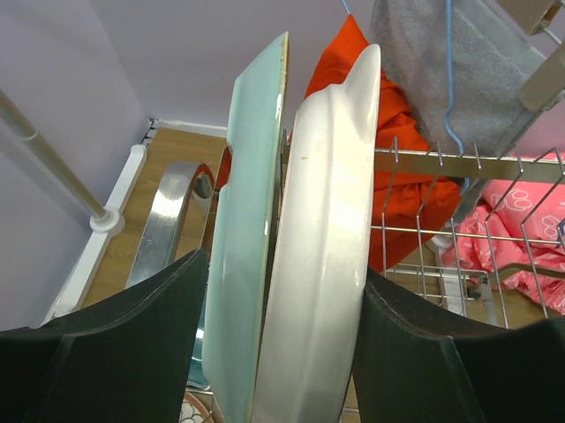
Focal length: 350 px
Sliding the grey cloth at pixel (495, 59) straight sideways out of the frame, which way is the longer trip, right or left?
left
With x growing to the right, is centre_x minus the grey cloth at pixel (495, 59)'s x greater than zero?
no
